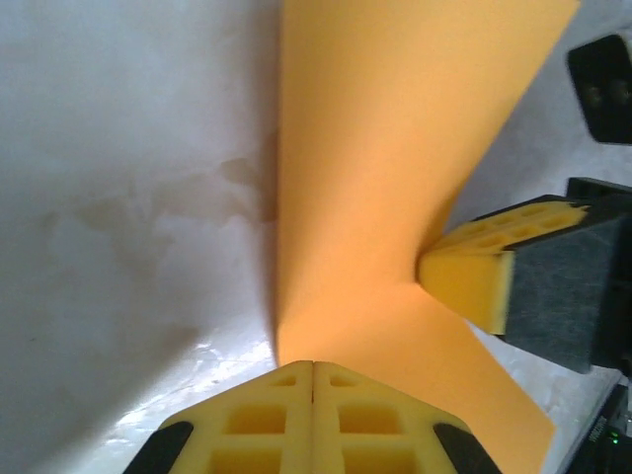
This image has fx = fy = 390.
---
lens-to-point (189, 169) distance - 3.9 inches
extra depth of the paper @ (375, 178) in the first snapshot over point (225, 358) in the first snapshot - 1.0 inches
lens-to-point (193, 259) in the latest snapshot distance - 4.0 inches
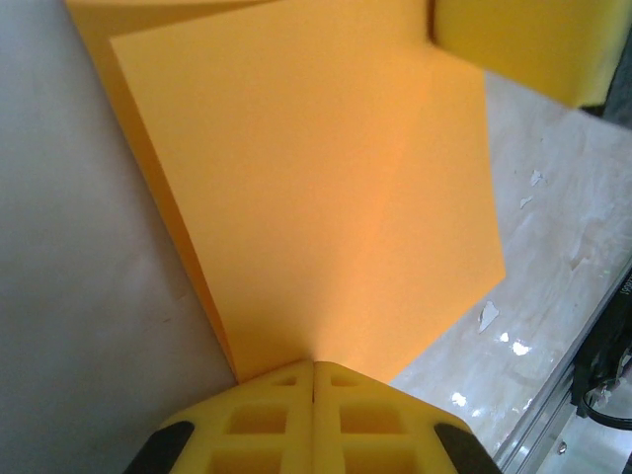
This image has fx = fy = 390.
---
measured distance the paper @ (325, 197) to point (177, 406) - 2.0 inches
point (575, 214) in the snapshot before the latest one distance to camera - 5.6 inches
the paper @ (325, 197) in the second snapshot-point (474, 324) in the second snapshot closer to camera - the paper @ (325, 197) in the second snapshot
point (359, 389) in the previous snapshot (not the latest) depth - 3.0 inches
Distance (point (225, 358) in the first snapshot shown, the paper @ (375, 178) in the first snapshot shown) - 3.0 inches
